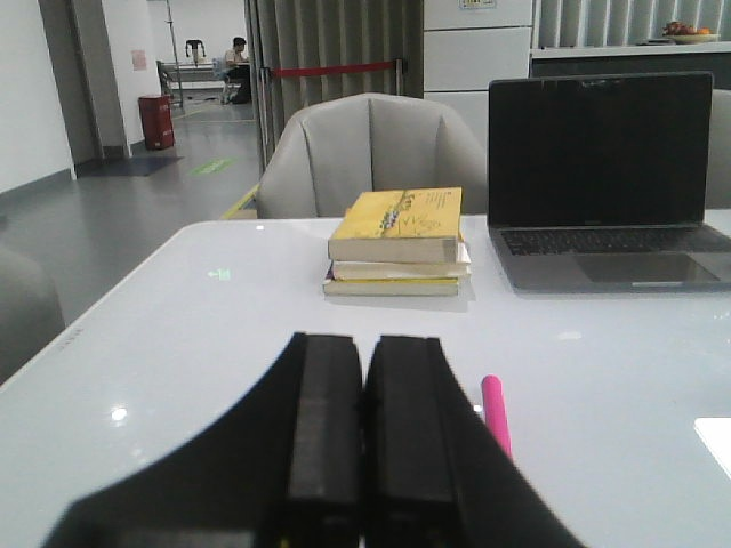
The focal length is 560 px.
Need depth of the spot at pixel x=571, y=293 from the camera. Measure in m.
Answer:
0.620 metres
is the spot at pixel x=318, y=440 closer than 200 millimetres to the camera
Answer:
yes
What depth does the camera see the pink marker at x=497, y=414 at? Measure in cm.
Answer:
40.8 centimetres
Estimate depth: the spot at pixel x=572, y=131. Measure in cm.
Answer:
78.7 centimetres
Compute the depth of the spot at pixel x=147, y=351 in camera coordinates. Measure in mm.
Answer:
540 millimetres
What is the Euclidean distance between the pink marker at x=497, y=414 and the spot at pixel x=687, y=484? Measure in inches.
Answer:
4.8 inches
